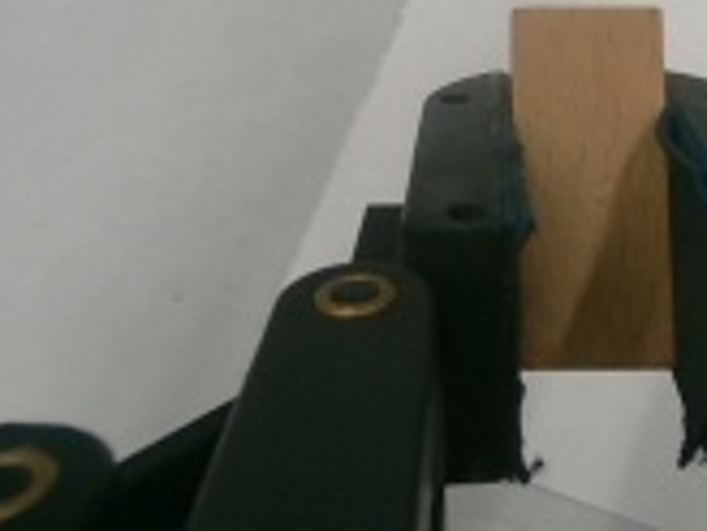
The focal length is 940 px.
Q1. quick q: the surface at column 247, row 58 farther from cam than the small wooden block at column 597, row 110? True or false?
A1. true

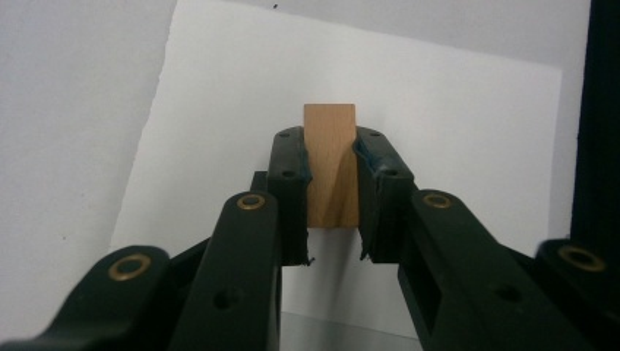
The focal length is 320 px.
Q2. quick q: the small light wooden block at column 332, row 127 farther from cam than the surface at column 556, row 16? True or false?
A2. false

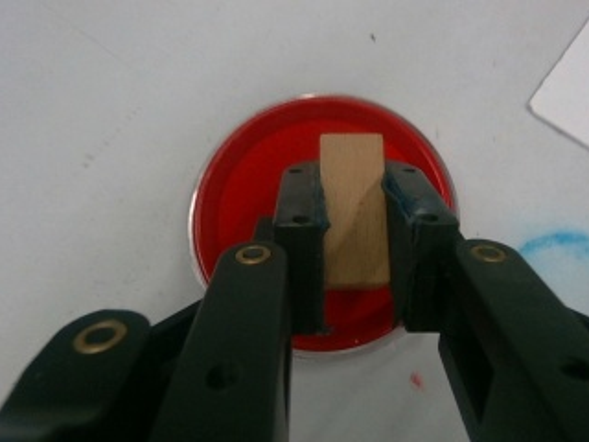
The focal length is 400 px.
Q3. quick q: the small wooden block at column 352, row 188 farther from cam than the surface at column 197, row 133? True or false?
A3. false

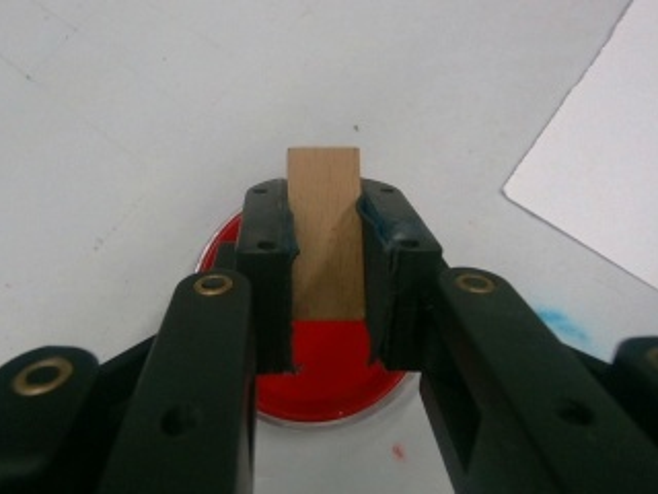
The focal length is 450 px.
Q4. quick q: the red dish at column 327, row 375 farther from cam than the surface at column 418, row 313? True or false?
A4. true

